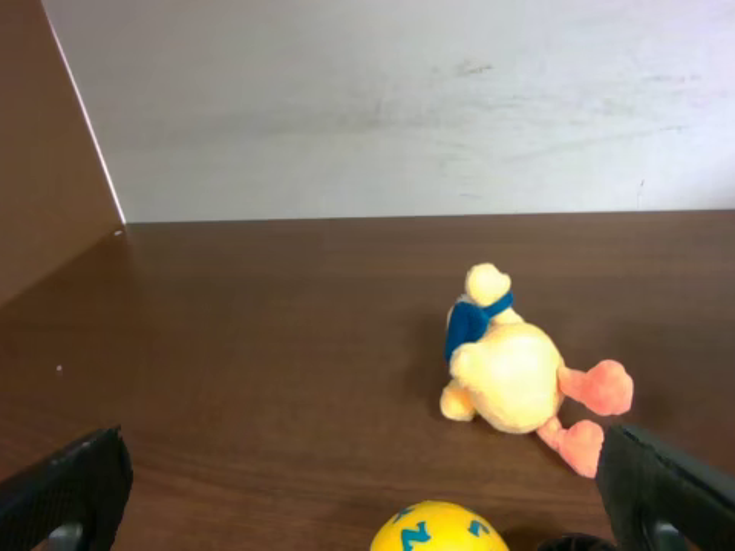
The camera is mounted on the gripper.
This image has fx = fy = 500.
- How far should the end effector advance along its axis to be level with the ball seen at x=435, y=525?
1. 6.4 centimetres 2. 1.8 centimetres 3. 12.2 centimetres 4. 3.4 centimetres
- 1
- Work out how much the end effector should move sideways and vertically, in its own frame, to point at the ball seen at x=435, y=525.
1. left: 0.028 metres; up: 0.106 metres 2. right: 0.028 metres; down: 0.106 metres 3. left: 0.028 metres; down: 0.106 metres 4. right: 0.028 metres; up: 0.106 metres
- 2
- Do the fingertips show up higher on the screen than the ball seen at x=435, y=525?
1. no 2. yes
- 2
